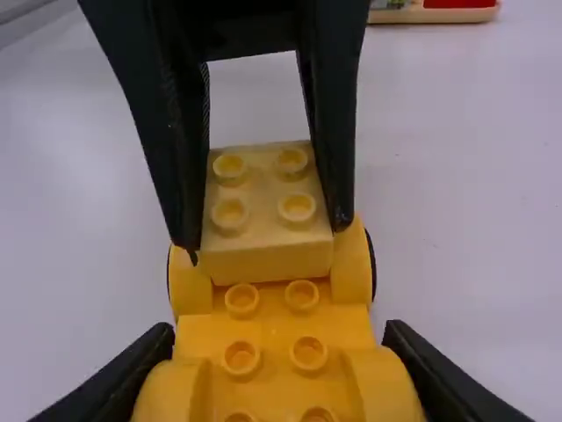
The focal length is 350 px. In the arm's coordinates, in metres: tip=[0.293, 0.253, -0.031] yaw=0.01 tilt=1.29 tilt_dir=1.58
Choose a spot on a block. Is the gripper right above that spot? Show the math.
Block: pixel (264, 194)
Spot straight below the gripper: (284, 341)
Error right in the picture ≈ -0.005 m
Error up in the picture ≈ 0.025 m
Picture right, in the arm's axes = (cos(yaw), sin(yaw)) = (cos(0.01), sin(0.01)) = (1.000, 0.010)
Picture up, in the arm's axes = (-sin(yaw), cos(yaw)) = (-0.010, 1.000)
Move = error right × picture right + error up × picture up = -0.005 × (1.000, 0.010) + 0.025 × (-0.010, 1.000) = (-0.005, 0.025) m
New position = tip + move = (0.293, 0.253) + (-0.005, 0.025) = (0.288, 0.278) m
Distance to move = √((-0.005)² + 0.025²) = 0.025 m
Lined up (within 0.02 m)? 0.025 ≥ 0.02, so no
